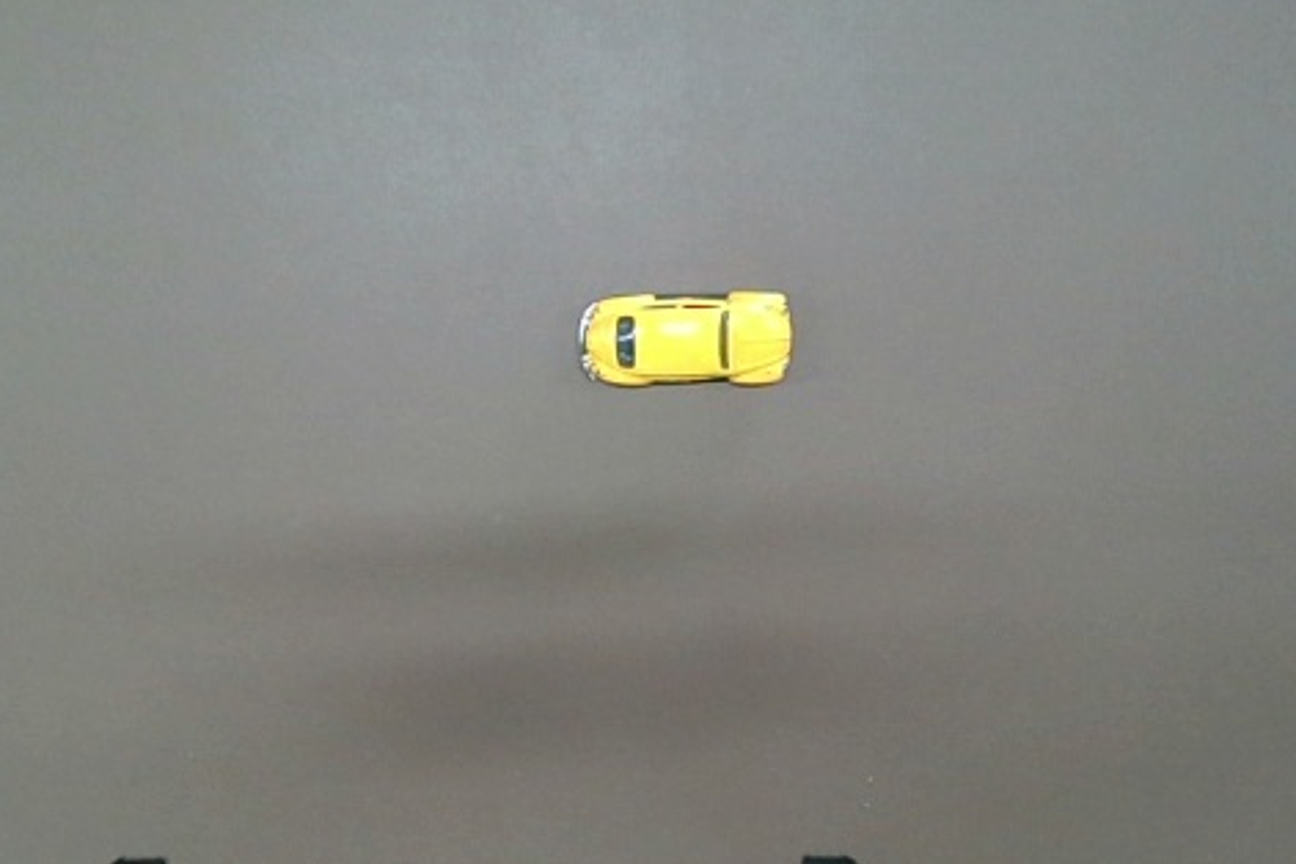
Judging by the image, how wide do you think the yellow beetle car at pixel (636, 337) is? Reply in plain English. The width across the yellow beetle car at pixel (636, 337) works out to 0.043 m.
